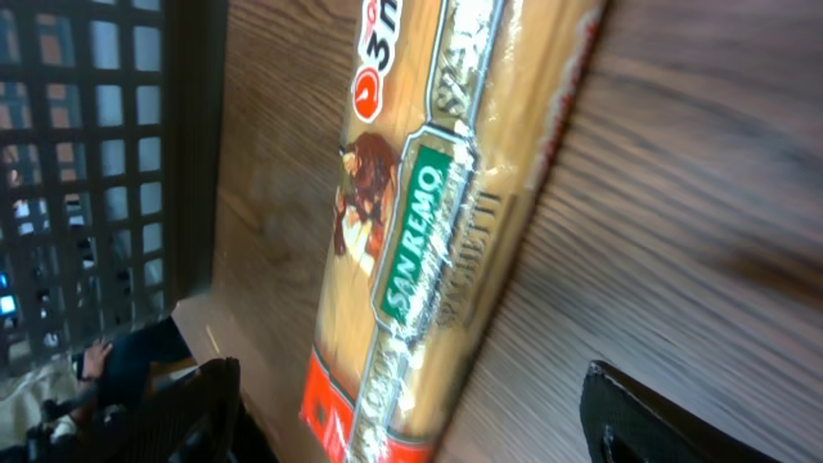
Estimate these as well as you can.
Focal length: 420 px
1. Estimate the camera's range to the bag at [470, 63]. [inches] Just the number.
4.8
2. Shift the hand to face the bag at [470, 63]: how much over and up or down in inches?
right by 0.7, up by 2.6
